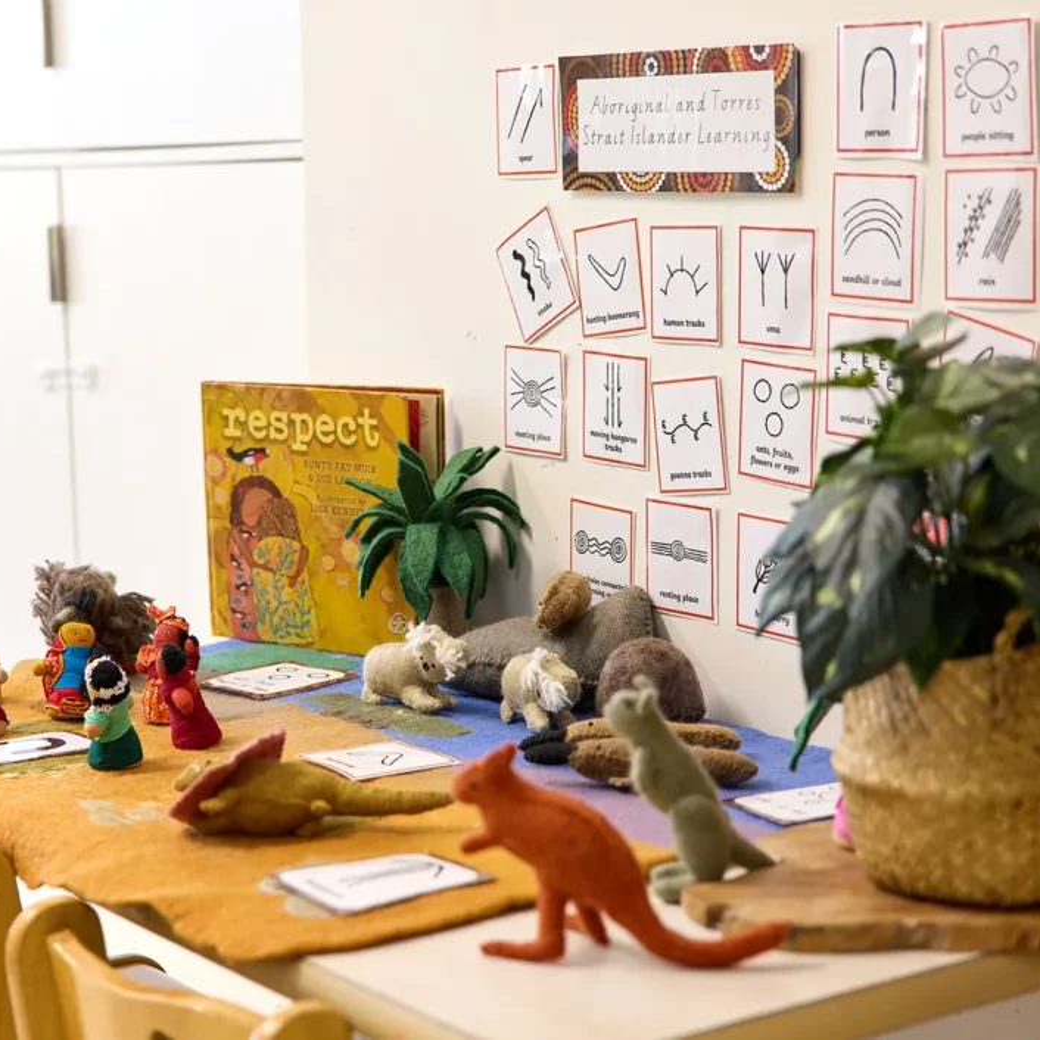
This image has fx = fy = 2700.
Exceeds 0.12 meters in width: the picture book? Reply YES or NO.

YES

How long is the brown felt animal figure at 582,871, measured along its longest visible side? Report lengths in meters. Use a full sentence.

End to end, the brown felt animal figure at 582,871 spans about 0.23 meters.

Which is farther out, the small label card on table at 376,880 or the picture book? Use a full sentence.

Comparing the small label card on table at 376,880 with the picture book, the object at greater depth is the picture book.

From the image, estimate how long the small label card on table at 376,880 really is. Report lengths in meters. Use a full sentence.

The longest measurement of the small label card on table at 376,880 is around 0.16 meters.

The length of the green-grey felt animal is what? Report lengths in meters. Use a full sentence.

The true length of the green-grey felt animal, not its pixel size, is 0.15 meters.

